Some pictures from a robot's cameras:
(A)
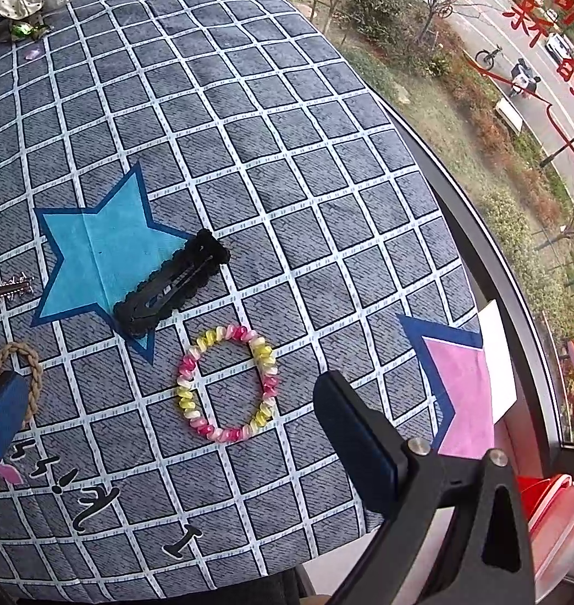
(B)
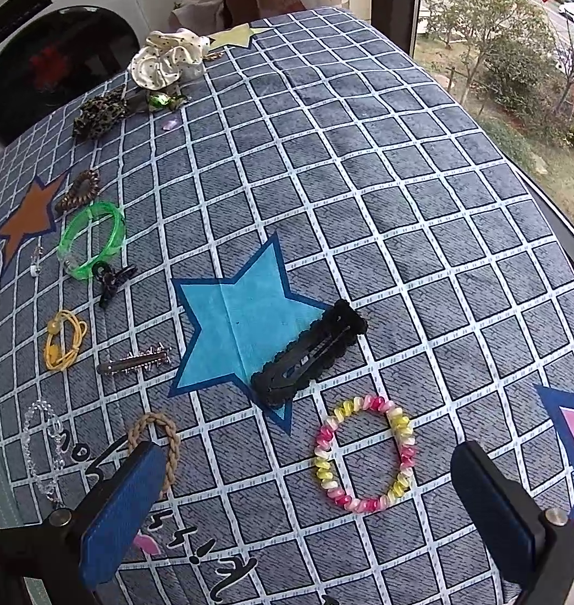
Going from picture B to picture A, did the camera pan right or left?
Right

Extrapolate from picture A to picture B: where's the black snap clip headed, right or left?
Right

